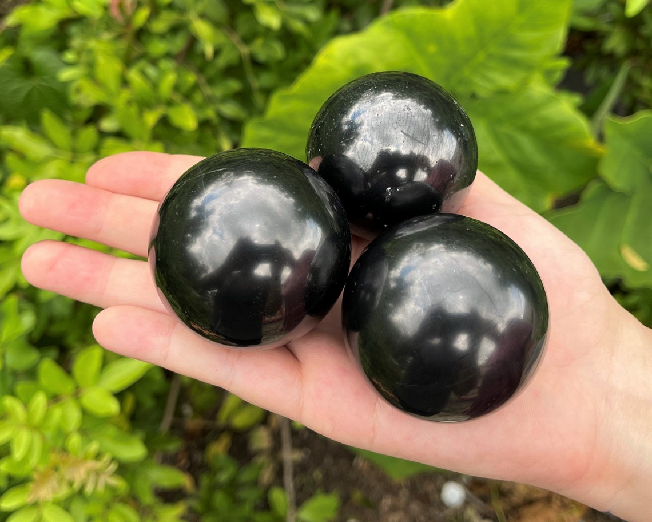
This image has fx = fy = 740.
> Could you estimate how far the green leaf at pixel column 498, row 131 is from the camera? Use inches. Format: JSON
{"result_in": 13.0}
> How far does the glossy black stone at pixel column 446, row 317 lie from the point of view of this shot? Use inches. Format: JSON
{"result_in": 9.0}
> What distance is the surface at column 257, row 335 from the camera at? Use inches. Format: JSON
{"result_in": 9.5}
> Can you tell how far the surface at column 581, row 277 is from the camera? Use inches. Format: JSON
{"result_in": 11.4}
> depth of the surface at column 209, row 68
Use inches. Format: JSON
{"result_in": 13.3}
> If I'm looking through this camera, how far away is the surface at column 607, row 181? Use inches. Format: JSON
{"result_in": 12.7}
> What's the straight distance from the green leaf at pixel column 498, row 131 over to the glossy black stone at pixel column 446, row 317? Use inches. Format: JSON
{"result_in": 5.3}
